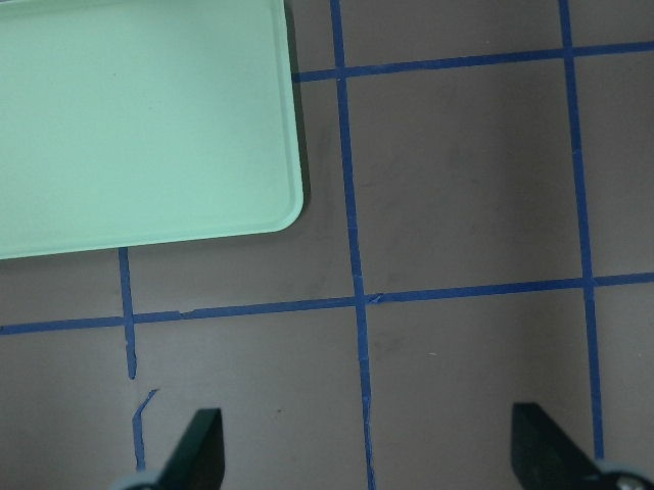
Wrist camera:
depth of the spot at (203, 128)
491 mm

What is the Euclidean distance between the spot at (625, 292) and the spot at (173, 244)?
473 mm

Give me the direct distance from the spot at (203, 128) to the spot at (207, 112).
16 mm

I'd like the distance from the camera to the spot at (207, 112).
490 mm

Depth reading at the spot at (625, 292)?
490 mm

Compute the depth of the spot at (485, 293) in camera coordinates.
493 mm

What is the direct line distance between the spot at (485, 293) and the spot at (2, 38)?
570 mm

